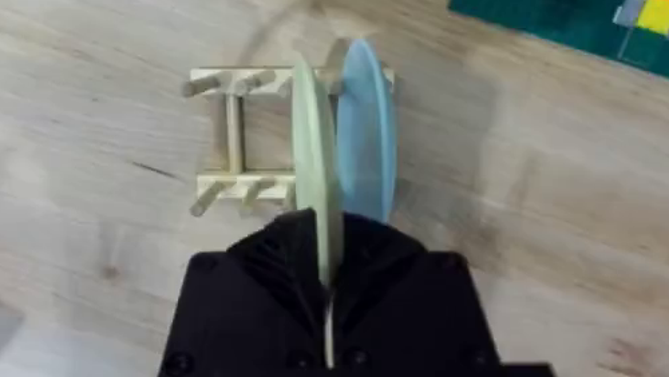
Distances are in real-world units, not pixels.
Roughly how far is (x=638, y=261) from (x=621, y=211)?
41 millimetres

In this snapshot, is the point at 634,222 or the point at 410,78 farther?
the point at 634,222

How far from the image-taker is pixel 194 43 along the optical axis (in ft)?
1.013

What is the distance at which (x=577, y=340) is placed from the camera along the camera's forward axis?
0.367 m

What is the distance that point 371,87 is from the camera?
224mm

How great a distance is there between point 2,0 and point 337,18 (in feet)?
0.690

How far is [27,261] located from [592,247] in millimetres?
400

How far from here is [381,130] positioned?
0.214 m

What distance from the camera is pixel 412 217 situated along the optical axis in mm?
340

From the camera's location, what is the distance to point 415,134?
1.069 ft

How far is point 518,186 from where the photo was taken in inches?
13.22

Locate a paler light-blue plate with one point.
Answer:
(365,122)

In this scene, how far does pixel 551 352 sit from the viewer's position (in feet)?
1.210

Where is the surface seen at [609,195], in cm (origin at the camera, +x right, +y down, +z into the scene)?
(18.8, 0.5, 33.9)

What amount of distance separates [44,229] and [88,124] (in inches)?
3.27

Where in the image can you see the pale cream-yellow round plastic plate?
[311,141]

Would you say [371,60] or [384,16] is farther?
[384,16]

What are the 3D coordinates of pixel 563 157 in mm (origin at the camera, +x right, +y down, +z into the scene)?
(153, -21, 331)

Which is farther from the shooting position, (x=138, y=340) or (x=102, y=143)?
(x=138, y=340)
